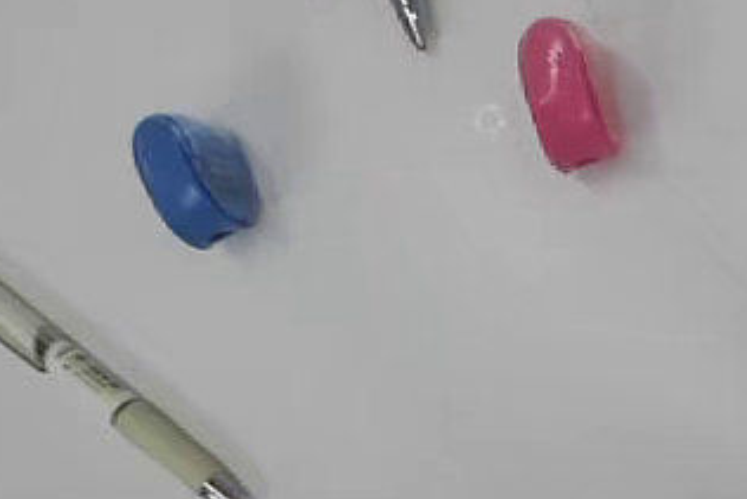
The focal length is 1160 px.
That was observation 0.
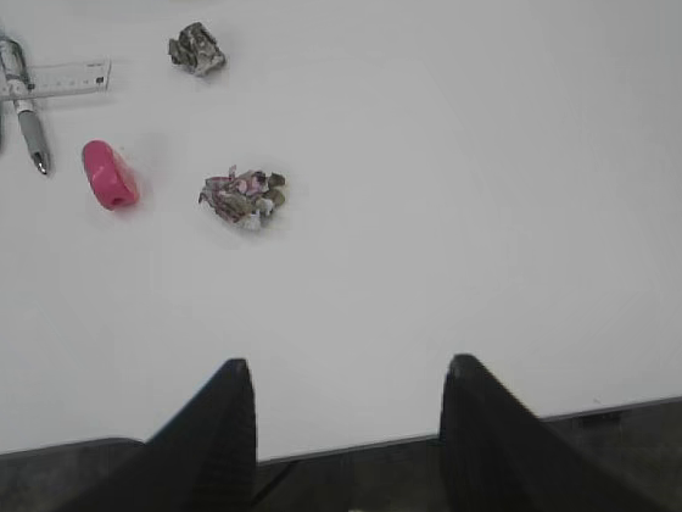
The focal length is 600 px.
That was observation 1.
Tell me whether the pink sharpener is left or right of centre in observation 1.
left
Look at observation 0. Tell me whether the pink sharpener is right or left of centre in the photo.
right
